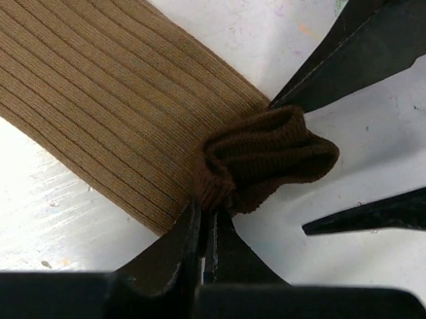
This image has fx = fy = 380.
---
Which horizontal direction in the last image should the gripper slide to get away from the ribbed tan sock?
right
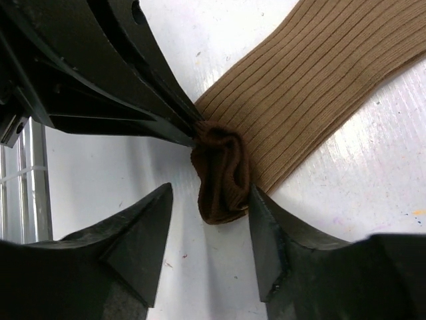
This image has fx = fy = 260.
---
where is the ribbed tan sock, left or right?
right
